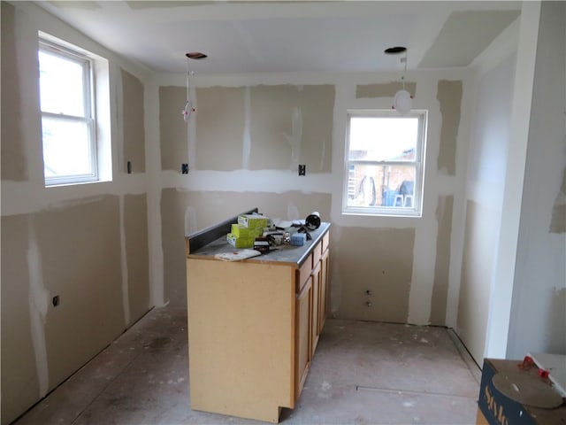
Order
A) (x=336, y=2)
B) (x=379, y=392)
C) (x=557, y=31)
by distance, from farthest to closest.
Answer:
(x=379, y=392)
(x=336, y=2)
(x=557, y=31)

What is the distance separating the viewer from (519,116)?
5.36ft

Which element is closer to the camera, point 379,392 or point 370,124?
point 379,392

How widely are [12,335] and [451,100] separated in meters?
3.70

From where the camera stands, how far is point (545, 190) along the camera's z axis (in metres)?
1.58

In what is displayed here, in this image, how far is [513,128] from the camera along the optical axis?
170 centimetres

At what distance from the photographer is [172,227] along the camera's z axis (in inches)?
149

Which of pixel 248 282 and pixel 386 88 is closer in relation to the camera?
pixel 248 282

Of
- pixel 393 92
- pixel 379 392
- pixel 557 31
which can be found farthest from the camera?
pixel 393 92

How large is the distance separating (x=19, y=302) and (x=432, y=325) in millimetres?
3372

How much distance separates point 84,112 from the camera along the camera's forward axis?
2.86 m

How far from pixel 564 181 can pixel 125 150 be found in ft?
10.3

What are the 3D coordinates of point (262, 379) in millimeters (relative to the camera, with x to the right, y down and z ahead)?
(-121, 970, 2115)

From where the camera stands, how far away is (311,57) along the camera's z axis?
297cm

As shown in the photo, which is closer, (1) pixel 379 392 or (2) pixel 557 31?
(2) pixel 557 31

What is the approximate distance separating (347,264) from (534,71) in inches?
92.9

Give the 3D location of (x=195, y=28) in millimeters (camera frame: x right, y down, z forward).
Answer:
(-578, -1206, 2391)

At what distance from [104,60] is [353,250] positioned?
2704 millimetres

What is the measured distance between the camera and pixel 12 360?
210 cm

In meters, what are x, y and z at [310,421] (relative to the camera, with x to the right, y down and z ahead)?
(0.17, 1.25, 2.18)

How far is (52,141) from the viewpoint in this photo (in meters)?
2.53

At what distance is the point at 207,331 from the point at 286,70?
2.42m

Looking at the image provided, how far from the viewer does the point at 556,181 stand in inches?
61.7
